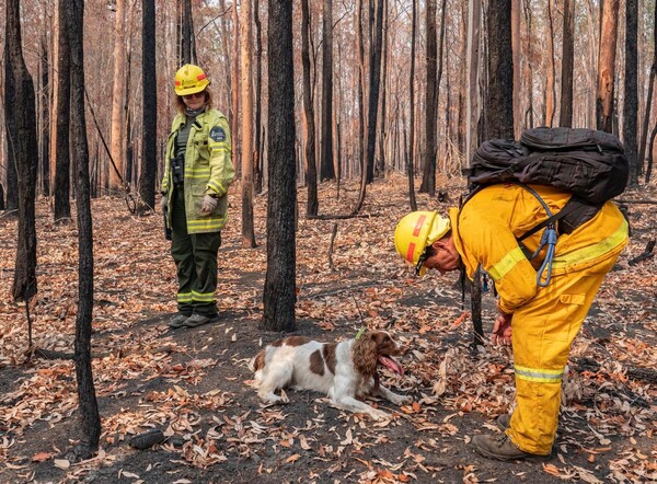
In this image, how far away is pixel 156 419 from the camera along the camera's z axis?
3998 mm

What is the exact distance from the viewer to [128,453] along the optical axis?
12.0 feet

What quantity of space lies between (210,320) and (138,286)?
273 centimetres

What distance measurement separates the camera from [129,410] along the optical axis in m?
4.22

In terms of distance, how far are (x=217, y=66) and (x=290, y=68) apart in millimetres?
48114

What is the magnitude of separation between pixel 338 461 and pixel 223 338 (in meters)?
2.29

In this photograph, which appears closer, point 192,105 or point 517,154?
point 517,154

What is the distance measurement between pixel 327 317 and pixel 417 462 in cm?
280

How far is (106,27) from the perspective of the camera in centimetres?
3547

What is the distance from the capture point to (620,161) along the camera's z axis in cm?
314

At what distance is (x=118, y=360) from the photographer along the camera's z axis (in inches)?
208

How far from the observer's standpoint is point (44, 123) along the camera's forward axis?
2773 centimetres

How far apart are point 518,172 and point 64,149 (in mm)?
13154

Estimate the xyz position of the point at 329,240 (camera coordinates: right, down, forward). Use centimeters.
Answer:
(1, -3, 1142)

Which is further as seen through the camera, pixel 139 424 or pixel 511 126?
pixel 511 126

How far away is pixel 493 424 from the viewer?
4039 millimetres

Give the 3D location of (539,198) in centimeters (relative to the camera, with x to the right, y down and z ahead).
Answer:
(123, -25, 328)

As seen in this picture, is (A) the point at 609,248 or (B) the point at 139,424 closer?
(A) the point at 609,248

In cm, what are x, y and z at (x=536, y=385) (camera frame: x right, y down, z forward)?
(121, 84, 330)

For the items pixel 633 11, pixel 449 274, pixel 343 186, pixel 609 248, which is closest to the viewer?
pixel 609 248

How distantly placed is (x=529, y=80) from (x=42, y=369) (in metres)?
24.3

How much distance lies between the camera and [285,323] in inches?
219

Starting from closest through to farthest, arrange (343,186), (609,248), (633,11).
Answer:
1. (609,248)
2. (633,11)
3. (343,186)
